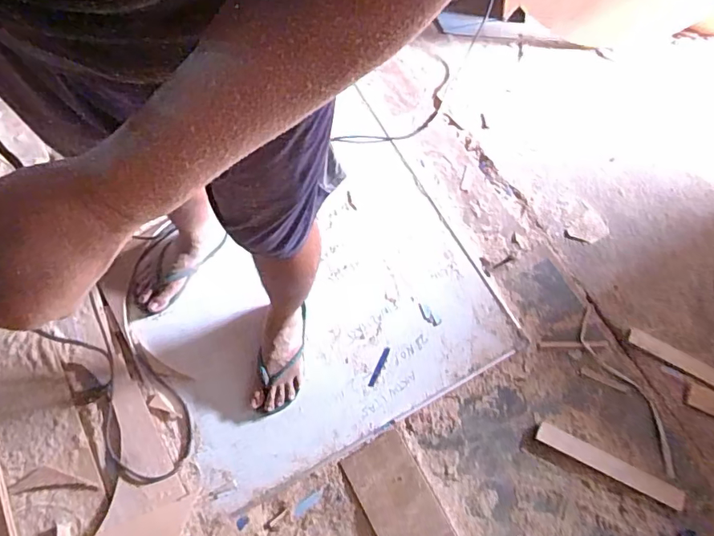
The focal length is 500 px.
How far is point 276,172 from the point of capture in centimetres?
54.0

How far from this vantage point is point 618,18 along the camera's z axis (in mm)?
1515

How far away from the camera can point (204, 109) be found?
264mm

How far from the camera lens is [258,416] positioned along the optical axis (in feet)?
3.357

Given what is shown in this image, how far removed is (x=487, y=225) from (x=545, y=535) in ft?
2.241

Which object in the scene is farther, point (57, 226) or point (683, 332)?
point (683, 332)

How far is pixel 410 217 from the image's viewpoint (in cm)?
123.7

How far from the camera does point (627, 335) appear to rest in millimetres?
1143

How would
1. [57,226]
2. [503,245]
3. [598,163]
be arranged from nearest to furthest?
[57,226]
[503,245]
[598,163]

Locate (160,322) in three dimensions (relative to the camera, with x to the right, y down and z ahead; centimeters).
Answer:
(-42.5, 11.9, 109.1)

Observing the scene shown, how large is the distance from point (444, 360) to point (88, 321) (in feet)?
2.491

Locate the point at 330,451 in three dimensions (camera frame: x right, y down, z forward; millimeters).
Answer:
(-52, 368, 1010)

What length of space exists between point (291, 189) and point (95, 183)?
0.297 meters

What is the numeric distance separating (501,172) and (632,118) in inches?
20.45

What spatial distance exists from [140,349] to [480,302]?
2.462 feet

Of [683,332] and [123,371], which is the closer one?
[123,371]

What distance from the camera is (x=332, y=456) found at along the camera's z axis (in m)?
1.005

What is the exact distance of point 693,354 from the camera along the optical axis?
1.110 m

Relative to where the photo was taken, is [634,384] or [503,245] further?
[503,245]

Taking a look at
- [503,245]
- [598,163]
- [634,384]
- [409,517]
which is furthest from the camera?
[598,163]

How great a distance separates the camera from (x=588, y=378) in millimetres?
1098

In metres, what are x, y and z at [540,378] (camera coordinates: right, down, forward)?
(0.398, 0.239, 1.091)

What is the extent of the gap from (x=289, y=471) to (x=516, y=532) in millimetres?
452
